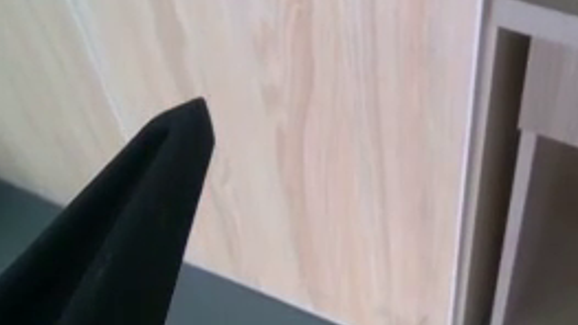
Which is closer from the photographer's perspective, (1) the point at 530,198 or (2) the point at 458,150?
(2) the point at 458,150

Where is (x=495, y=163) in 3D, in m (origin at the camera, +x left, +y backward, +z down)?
(-0.206, -0.697, 0.003)

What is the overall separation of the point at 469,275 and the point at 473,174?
0.604ft

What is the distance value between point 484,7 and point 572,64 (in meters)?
0.08

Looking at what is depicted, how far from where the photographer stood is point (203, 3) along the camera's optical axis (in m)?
0.69

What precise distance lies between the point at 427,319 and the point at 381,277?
0.09 metres

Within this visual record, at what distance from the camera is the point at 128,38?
2.592 feet

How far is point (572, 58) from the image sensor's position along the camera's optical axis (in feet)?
1.73

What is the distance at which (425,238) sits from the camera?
783 mm

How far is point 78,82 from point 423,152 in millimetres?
445

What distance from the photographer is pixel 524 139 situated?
0.64 meters

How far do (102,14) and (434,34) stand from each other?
1.214 ft

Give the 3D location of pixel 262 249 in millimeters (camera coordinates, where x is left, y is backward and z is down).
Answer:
(31, -986, 117)

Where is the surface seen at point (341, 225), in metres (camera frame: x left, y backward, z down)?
(-0.064, -0.844, 0.074)

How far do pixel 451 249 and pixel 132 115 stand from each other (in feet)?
1.33

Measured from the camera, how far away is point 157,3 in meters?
0.72

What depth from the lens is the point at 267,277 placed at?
1.04m

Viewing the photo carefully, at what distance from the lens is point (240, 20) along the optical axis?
0.68m

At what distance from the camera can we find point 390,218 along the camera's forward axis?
0.79 metres
